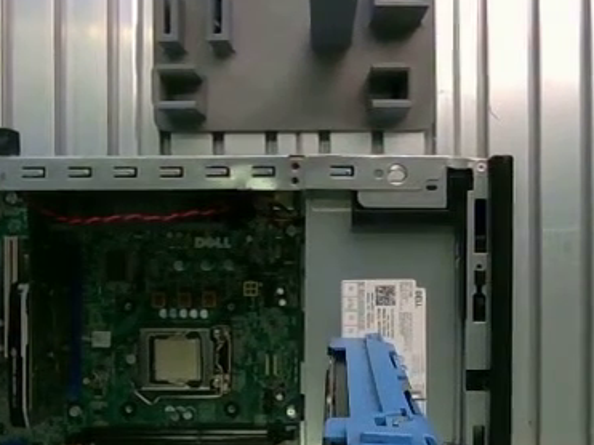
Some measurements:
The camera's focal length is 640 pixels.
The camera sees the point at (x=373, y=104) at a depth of forty-three centimetres.
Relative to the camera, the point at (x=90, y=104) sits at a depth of forty-eight centimetres.
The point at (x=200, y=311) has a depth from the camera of forty-six centimetres.
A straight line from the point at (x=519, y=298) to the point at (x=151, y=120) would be thirty-one centimetres long.
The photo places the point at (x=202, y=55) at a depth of forty-seven centimetres.
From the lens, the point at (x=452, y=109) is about forty-seven centimetres away.
